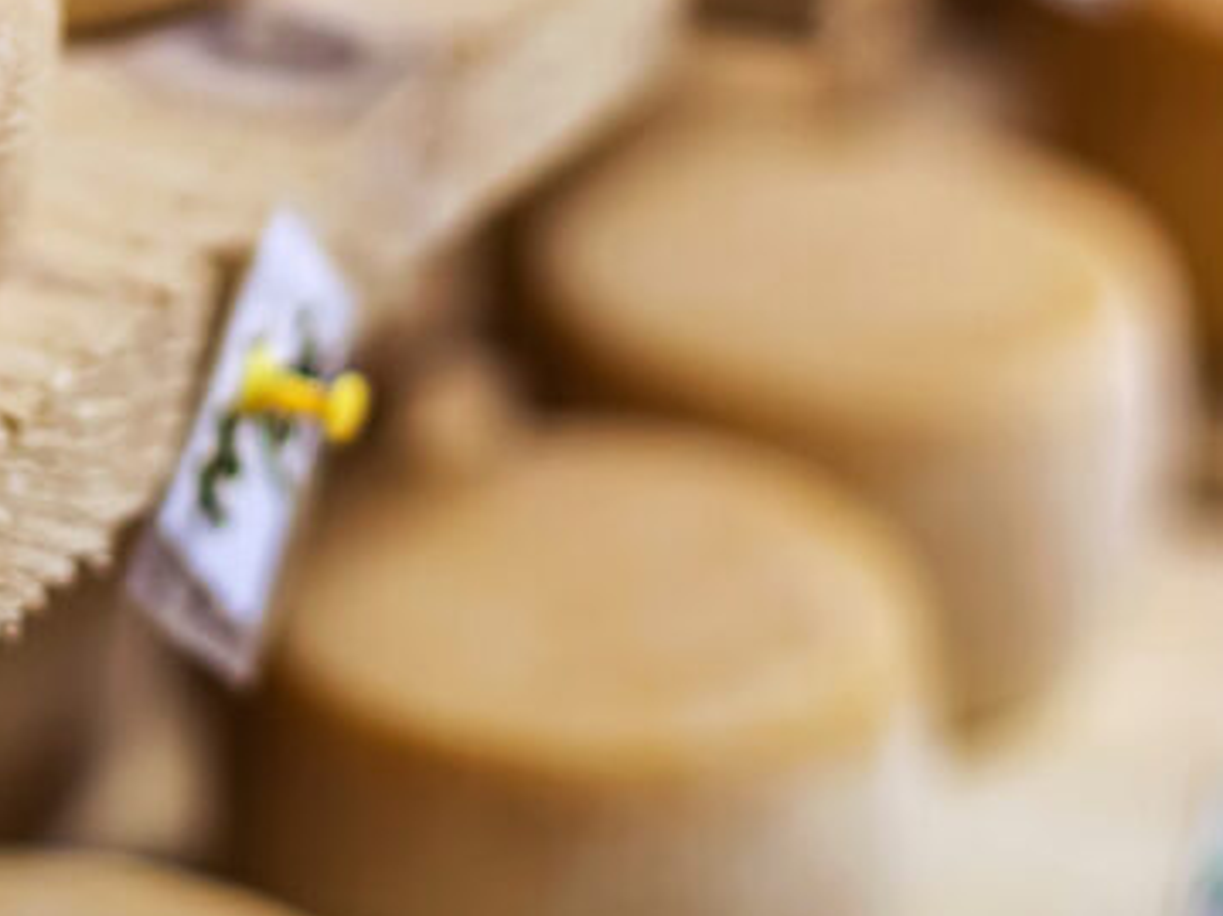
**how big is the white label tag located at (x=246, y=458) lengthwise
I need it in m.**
0.09 meters.

